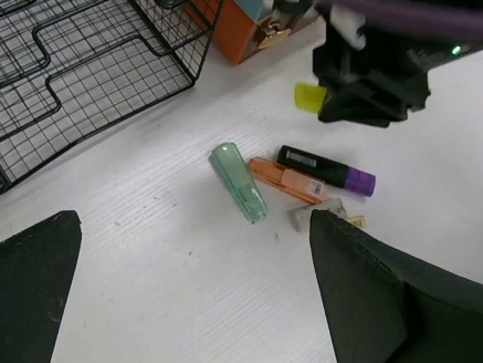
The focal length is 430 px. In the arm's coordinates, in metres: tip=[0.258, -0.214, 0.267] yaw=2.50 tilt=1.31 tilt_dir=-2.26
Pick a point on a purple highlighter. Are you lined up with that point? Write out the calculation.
Purple highlighter: at (332, 172)
Where the gripper would land, going straight down: (151, 307)
Error right in the image ≈ 0.177 m
Error up in the image ≈ 0.134 m
Image right, in the arm's axes = (cos(yaw), sin(yaw)) = (cos(2.50), sin(2.50)) = (-0.801, 0.598)
Image up, in the arm's axes = (-sin(yaw), cos(yaw)) = (-0.598, -0.801)
Move = error right × image right + error up × image up = 0.177 × (-0.801, 0.598) + 0.134 × (-0.598, -0.801) = (-0.222, -0.001) m
New position = tip + move = (0.258, -0.214) + (-0.222, -0.001) = (0.036, -0.215) m
Distance to move = √((-0.222)² + (-0.001)²) = 0.222 m
Lined up (within 0.02 m)? 0.222 ≥ 0.02, so no
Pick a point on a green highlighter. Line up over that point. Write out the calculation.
Green highlighter: at (226, 159)
Where the gripper would land, going straight down: (151, 307)
Error right in the image ≈ 0.067 m
Error up in the image ≈ 0.141 m
Image right, in the arm's axes = (cos(yaw), sin(yaw)) = (cos(2.50), sin(2.50)) = (-0.801, 0.598)
Image up, in the arm's axes = (-sin(yaw), cos(yaw)) = (-0.598, -0.801)
Move = error right × image right + error up × image up = 0.067 × (-0.801, 0.598) + 0.141 × (-0.598, -0.801) = (-0.138, -0.073) m
New position = tip + move = (0.258, -0.214) + (-0.138, -0.073) = (0.120, -0.287) m
Distance to move = √((-0.138)² + (-0.073)²) = 0.156 m
Lined up before the move (within 0.02 m)? 0.156 ≥ 0.02, so no
